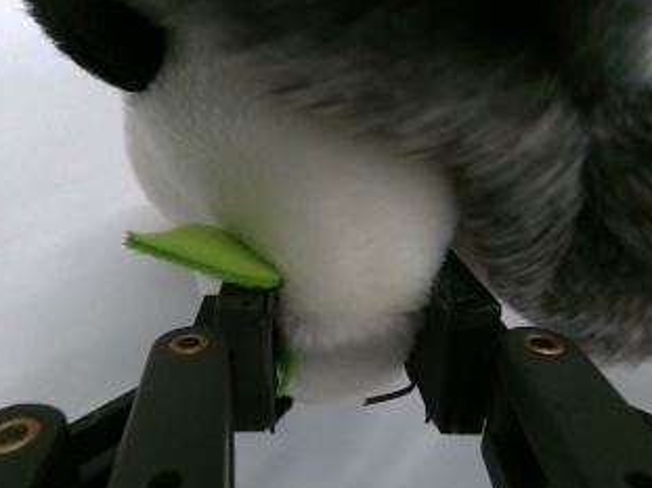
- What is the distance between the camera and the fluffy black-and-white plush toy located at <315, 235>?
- 8 centimeters.
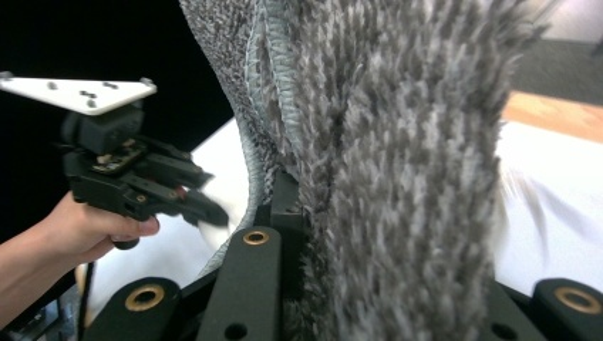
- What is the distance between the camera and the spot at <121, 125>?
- 23 centimeters.
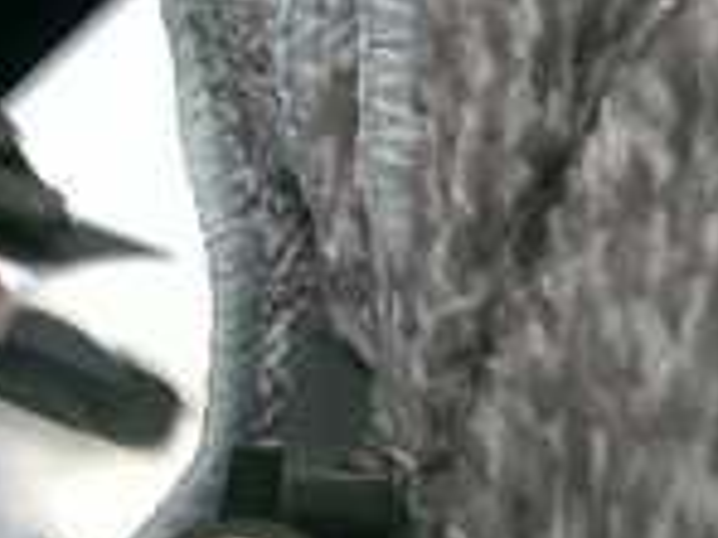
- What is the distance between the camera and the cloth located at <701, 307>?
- 6 centimeters.
